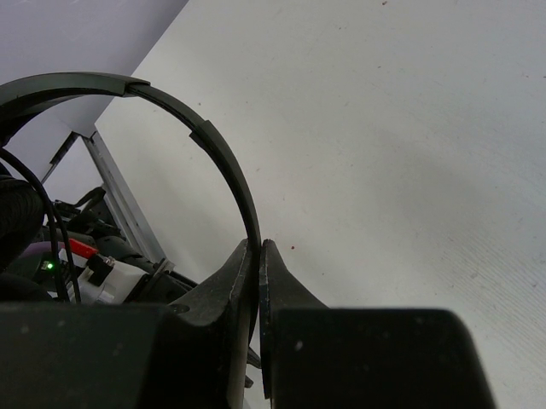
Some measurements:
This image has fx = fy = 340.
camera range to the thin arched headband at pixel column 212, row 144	4.6 inches
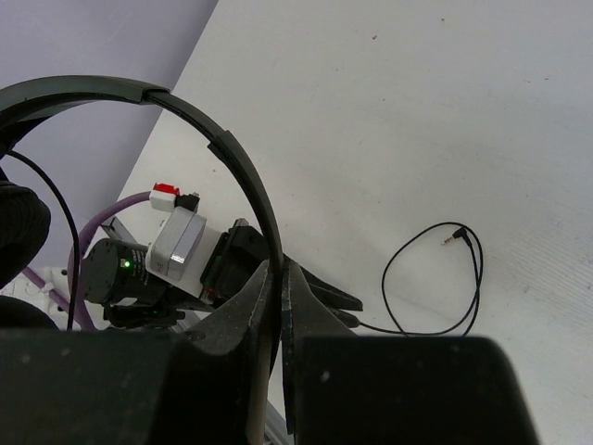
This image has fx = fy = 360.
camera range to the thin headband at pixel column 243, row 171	4.7 inches
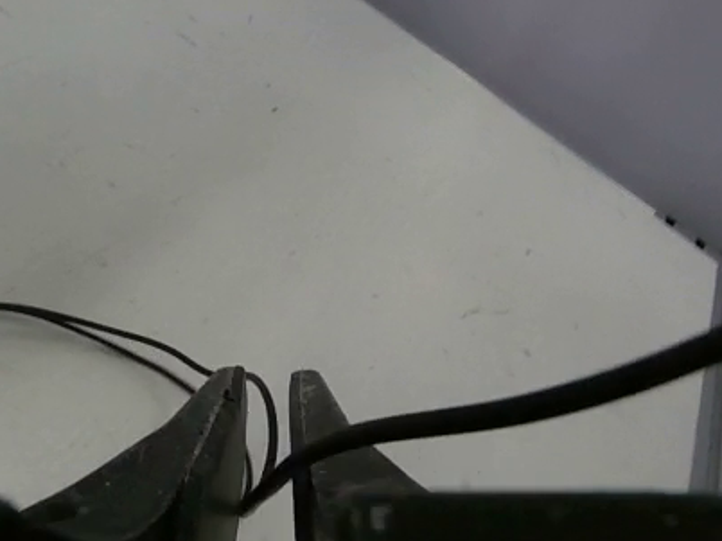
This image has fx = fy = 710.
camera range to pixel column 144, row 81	14.7 inches
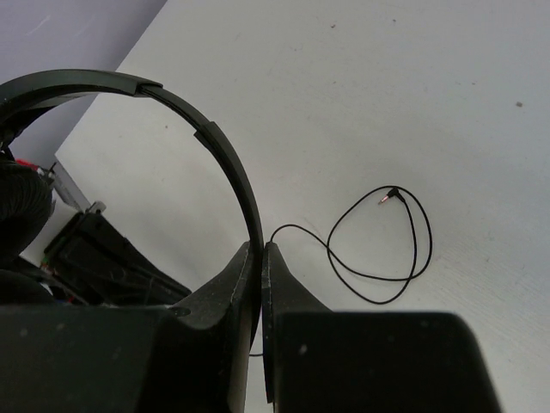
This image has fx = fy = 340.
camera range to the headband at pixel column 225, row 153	4.6 inches
